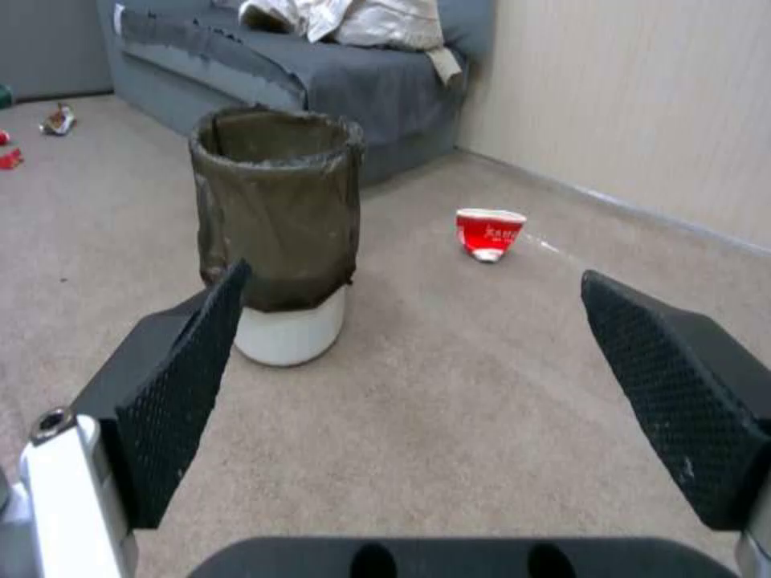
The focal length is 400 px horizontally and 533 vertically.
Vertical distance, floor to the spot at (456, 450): 0.0 inches.
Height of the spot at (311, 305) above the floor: 3.5 inches.
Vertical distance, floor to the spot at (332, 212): 7.6 inches.
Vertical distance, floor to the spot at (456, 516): 0.0 inches.
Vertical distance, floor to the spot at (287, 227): 7.3 inches.
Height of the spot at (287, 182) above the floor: 9.3 inches.
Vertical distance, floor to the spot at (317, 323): 2.2 inches.
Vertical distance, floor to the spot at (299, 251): 6.2 inches.
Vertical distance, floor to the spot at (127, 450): 13.6 inches.
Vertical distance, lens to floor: 15.7 inches.
